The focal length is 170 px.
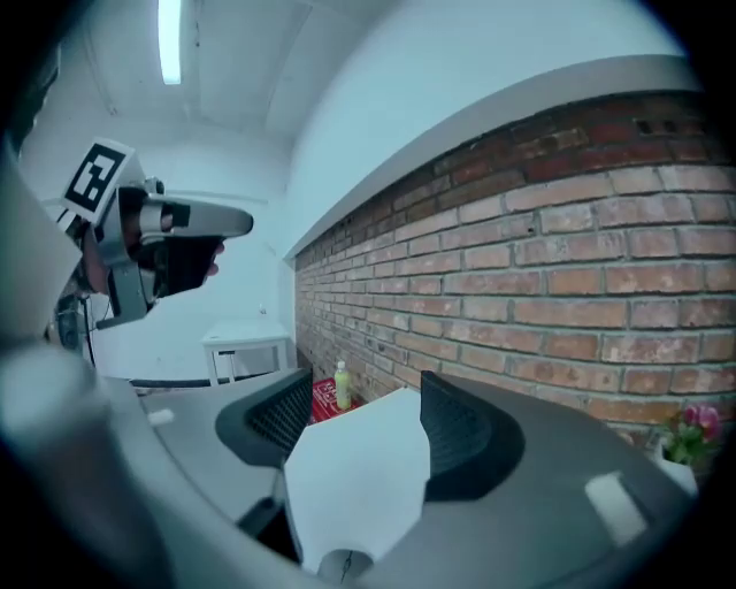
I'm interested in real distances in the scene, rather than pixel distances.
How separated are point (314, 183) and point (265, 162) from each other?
5.098 feet

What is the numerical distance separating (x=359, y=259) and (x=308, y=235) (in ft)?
1.633

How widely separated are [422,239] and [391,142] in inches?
11.77

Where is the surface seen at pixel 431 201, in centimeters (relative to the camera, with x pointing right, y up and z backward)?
(18.8, 26.0, -46.9)

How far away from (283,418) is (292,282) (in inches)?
78.94

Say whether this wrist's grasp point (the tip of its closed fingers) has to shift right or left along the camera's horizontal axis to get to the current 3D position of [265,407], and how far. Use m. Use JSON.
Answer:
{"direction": "left", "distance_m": 0.032}

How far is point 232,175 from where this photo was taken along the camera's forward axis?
1488 mm

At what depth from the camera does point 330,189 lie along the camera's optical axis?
2.371 feet

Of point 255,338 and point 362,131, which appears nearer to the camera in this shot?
point 362,131

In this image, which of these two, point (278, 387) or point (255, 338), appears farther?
point (255, 338)

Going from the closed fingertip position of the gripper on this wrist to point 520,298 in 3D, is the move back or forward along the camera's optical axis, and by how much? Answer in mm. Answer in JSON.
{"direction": "forward", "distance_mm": 185}

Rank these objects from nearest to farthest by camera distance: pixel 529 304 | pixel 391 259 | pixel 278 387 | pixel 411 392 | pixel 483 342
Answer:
pixel 278 387
pixel 529 304
pixel 483 342
pixel 411 392
pixel 391 259

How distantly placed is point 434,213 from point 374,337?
503mm

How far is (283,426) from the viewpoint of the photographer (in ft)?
0.199

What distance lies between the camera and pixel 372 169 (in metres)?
0.471

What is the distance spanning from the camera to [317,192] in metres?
0.872

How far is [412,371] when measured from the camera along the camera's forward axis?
1.711ft

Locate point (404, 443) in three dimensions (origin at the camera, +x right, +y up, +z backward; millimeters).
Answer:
(75, -327, -292)

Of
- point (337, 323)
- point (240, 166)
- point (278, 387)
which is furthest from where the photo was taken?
point (240, 166)

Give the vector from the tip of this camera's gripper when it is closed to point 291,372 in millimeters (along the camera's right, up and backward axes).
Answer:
(-33, 10, 26)

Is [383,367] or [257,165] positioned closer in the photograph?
[383,367]

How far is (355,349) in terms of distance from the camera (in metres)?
0.799

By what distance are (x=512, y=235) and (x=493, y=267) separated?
0.082m

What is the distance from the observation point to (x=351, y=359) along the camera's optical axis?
0.836m

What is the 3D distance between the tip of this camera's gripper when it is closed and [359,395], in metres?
0.815

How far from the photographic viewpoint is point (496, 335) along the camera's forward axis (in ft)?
1.081

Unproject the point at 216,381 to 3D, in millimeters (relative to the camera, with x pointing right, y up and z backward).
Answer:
(-1011, -615, -852)
